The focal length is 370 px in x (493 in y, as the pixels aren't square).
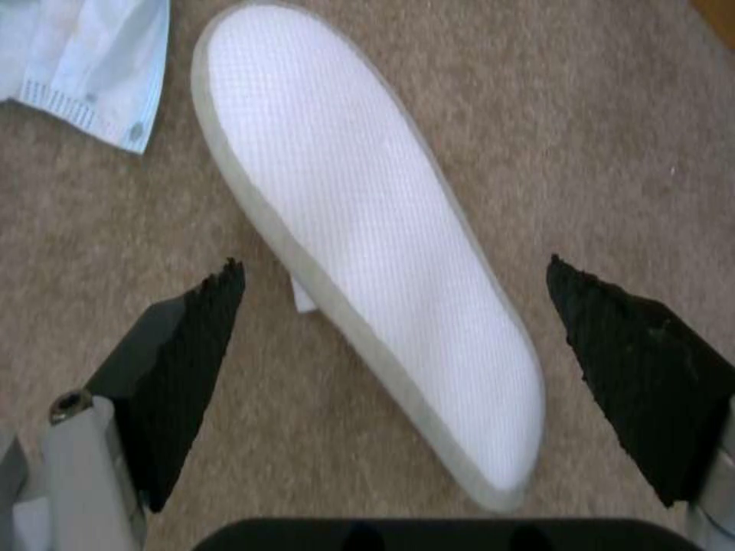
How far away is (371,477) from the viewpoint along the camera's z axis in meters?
0.201

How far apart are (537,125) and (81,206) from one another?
0.294m

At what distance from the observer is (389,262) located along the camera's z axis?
18.6 centimetres

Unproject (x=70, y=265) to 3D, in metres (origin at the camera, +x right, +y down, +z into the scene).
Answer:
(-0.135, -0.003, 0.167)

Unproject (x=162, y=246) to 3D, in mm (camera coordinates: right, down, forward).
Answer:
(-101, -11, 181)

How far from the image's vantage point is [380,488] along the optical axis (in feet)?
0.663

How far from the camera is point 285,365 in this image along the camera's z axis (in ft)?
0.636

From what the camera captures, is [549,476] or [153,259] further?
[549,476]

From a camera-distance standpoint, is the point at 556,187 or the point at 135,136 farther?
the point at 556,187

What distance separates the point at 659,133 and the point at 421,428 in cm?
31.8

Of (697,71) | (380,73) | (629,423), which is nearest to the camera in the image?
(629,423)

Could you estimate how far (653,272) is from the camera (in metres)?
0.306

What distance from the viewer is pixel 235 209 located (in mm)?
196

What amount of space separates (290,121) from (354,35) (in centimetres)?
8.9

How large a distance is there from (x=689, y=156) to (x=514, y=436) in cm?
29.3

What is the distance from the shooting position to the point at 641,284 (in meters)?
0.299

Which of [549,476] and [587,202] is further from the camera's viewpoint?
[587,202]

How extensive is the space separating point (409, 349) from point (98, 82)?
177 millimetres

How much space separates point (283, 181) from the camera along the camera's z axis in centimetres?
17.1

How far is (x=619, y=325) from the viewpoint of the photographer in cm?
9.4

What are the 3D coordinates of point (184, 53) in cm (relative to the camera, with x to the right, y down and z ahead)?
(-9.9, -9.0, 19.9)

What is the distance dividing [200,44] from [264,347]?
115mm

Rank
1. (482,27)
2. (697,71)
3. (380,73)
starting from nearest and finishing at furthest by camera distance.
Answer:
1. (380,73)
2. (482,27)
3. (697,71)
